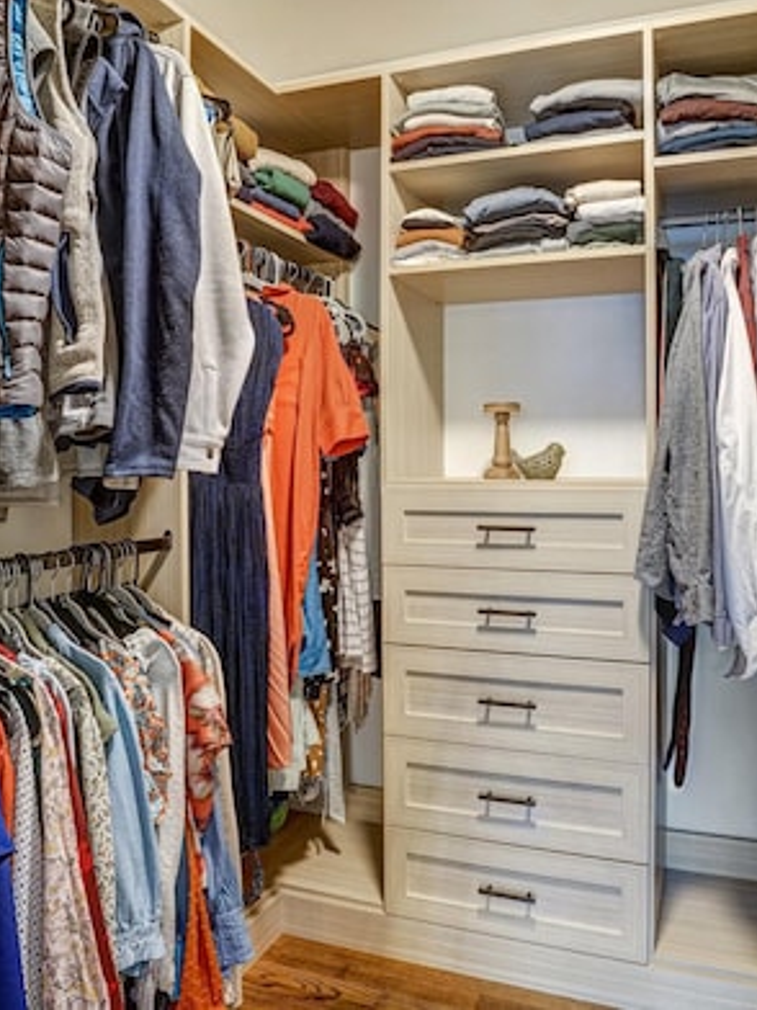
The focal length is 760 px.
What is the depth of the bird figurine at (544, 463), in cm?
203.3
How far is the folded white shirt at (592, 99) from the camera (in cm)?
181.1
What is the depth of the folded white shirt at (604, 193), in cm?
183.7
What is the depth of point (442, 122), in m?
1.909
